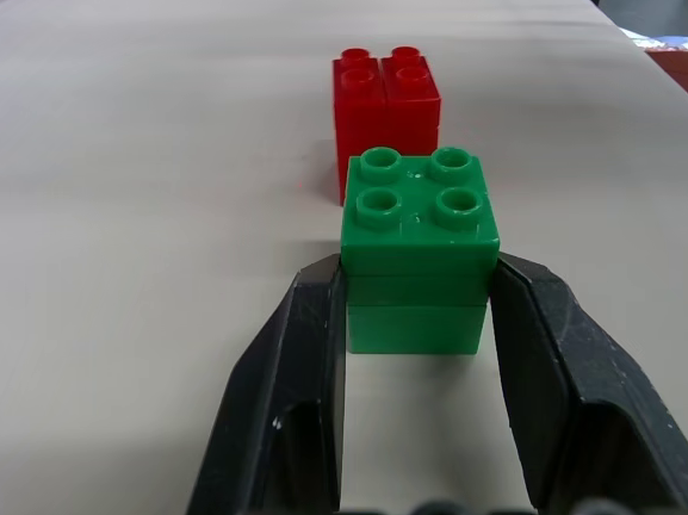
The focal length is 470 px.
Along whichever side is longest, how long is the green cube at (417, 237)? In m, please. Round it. I'd guess 0.05 m.
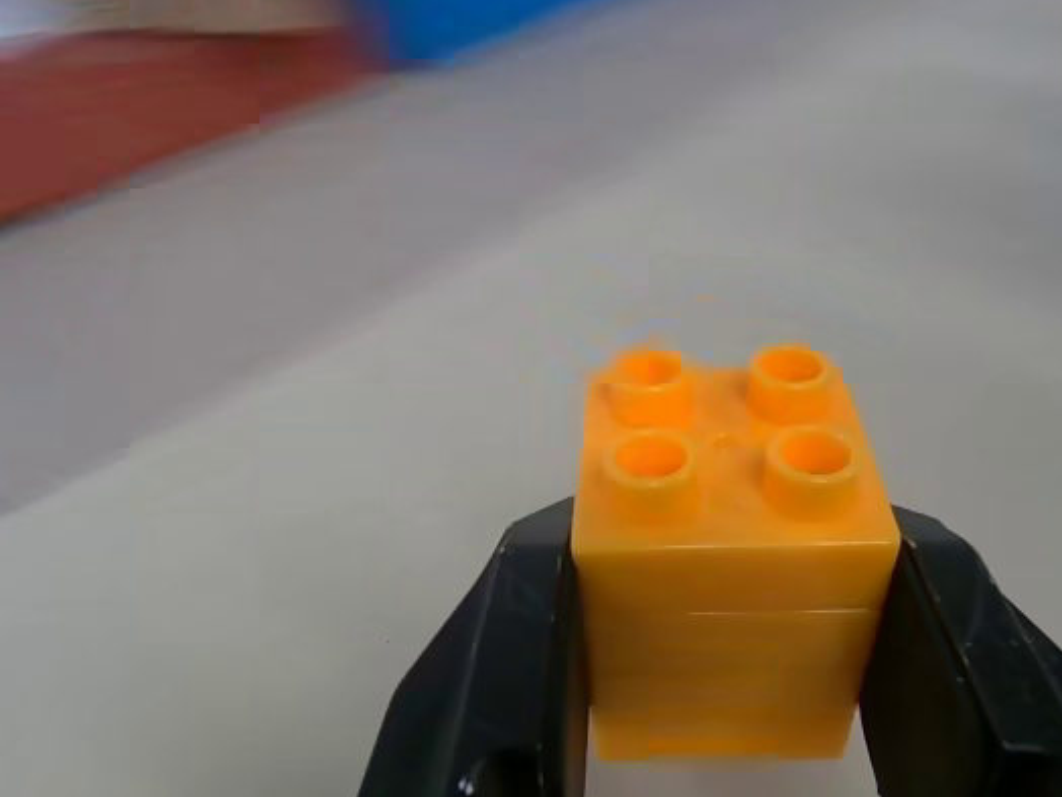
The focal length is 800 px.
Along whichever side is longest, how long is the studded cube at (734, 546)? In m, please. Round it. I'd guess 0.05 m.
